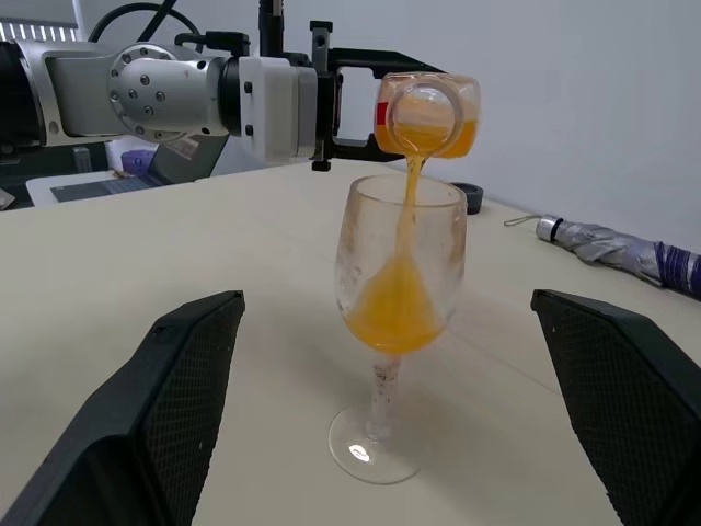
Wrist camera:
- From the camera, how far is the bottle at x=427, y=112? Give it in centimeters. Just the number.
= 21.0
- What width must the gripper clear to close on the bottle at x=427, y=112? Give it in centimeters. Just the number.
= 5.2
